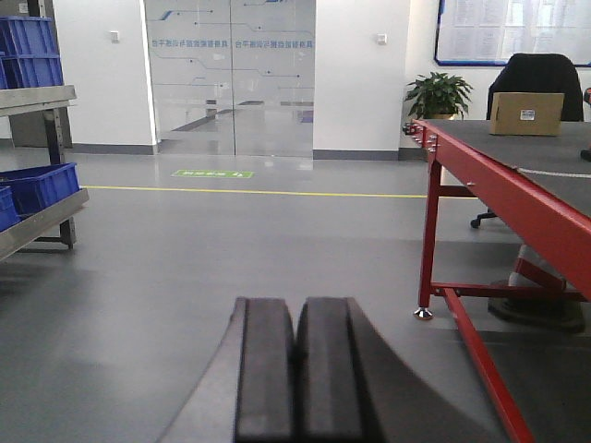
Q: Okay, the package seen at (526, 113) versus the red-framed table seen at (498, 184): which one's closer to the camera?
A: the red-framed table
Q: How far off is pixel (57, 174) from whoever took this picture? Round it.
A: 2.2 m
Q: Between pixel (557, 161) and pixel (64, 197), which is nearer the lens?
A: pixel (557, 161)
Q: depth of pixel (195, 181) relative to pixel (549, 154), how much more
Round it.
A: 2.7 m
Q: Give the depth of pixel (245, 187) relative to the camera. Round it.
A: 3.8 m
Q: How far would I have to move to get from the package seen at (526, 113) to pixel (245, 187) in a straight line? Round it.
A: 2.5 m
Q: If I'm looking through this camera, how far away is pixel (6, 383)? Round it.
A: 1.5 m
